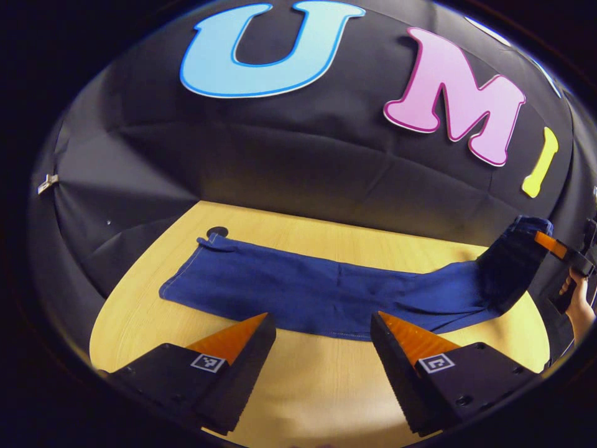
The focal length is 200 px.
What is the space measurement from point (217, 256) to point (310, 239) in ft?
0.71

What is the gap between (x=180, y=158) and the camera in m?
0.40

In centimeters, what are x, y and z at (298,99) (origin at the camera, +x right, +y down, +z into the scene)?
(-0.8, -23.9, 27.6)

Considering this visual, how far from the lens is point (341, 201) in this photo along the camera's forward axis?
1.481 ft

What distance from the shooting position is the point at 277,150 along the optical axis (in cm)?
36.6

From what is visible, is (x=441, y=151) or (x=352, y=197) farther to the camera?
(x=352, y=197)

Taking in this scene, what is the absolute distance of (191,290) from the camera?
0.31m

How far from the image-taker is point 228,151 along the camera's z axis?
38.1cm

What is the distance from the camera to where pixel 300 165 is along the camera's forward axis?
39.0 cm

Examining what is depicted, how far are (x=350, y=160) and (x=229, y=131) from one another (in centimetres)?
25.1

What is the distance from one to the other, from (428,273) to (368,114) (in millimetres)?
409

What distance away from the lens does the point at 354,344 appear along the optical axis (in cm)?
25.8

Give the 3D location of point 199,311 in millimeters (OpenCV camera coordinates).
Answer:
(-177, 167, 283)

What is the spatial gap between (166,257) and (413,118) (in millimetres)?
589

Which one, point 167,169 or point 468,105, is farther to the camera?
point 167,169

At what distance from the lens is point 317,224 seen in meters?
0.52
